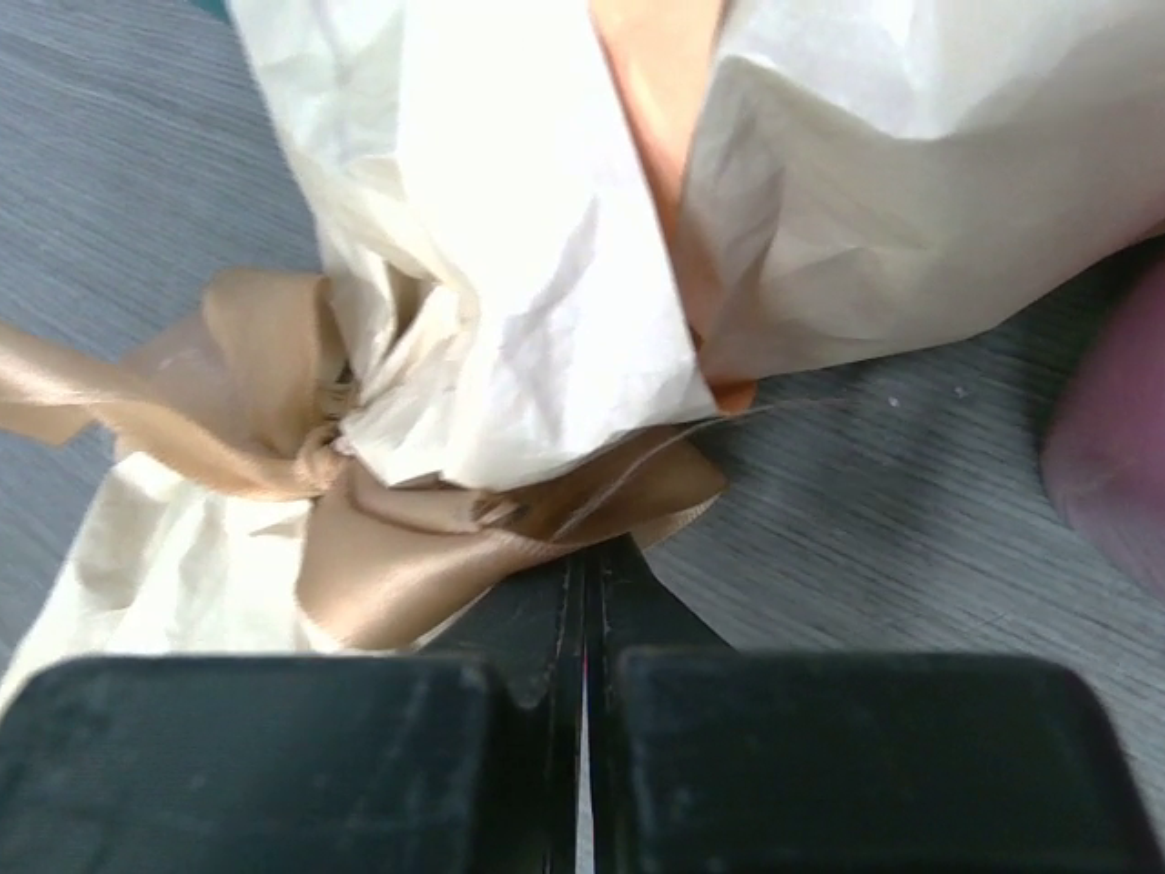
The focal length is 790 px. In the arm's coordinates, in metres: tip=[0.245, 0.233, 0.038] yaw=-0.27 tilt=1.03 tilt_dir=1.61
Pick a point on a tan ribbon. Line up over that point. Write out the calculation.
Tan ribbon: pixel (226, 399)
Going straight down, the gripper lands at: (586, 528)
Offset right in the picture ≈ -0.054 m
Offset up in the picture ≈ 0.023 m
Picture right, in the arm's axes = (cos(yaw), sin(yaw)) = (cos(-0.27), sin(-0.27)) = (0.964, -0.267)
Picture up, in the arm's axes = (-sin(yaw), cos(yaw)) = (0.267, 0.964)
Move = offset right × picture right + offset up × picture up = -0.054 × (0.964, -0.267) + 0.023 × (0.267, 0.964) = (-0.046, 0.037) m
New position = tip + move = (0.245, 0.233) + (-0.046, 0.037) = (0.199, 0.270) m
Distance to move = √((-0.046)² + 0.037²) = 0.059 m
Already lined up (within 0.02 m)? 0.059 ≥ 0.02, so no
